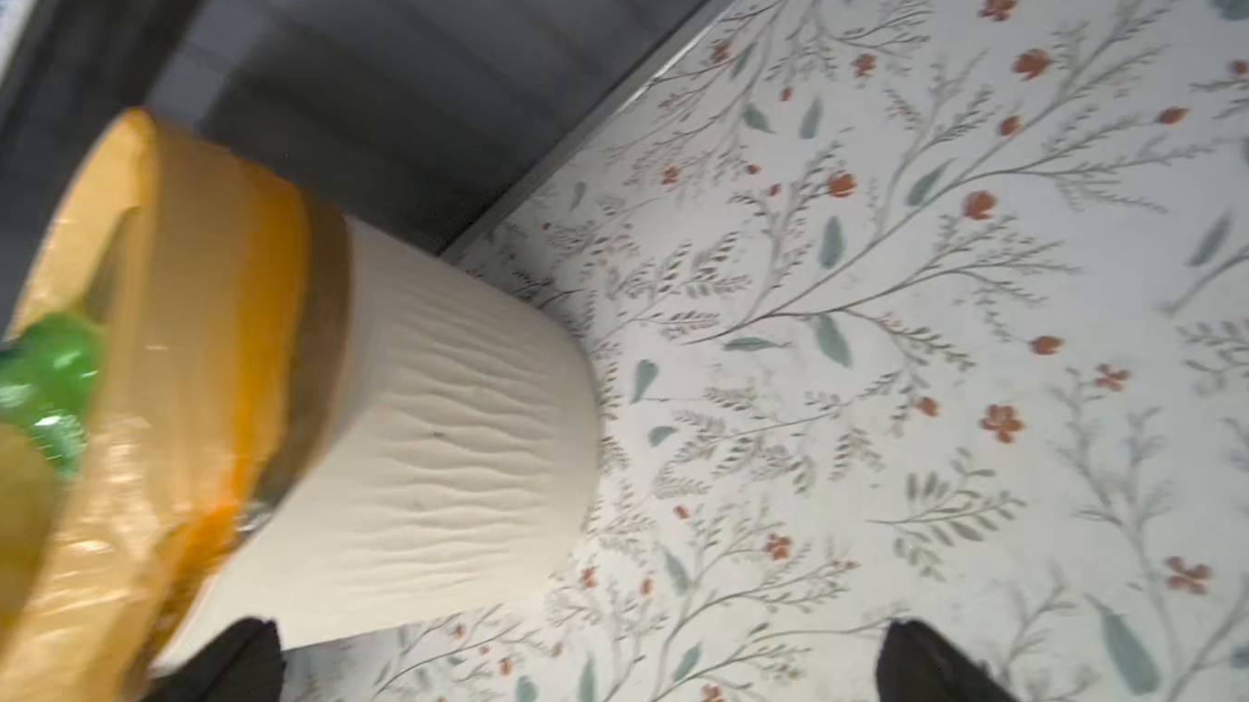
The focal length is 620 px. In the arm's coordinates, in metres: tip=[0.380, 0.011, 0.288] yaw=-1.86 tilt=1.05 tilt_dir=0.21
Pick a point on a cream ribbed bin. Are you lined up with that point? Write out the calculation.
Cream ribbed bin: at (425, 522)
Spot straight below the gripper: (949, 600)
Error right in the picture ≈ -0.210 m
Error up in the picture ≈ 0.036 m
Picture right, in the arm's axes = (cos(yaw), sin(yaw)) = (cos(-1.86), sin(-1.86)) = (-0.285, -0.958)
Picture up, in the arm's axes = (-sin(yaw), cos(yaw)) = (0.958, -0.285)
Move = error right × picture right + error up × picture up = -0.210 × (-0.285, -0.958) + 0.036 × (0.958, -0.285) = (0.094, 0.191) m
New position = tip + move = (0.380, 0.011) + (0.094, 0.191) = (0.474, 0.202) m
Length of the move = √(0.094² + 0.191²) = 0.213 m
Lined up (within 0.02 m)? 0.213 ≥ 0.02, so no
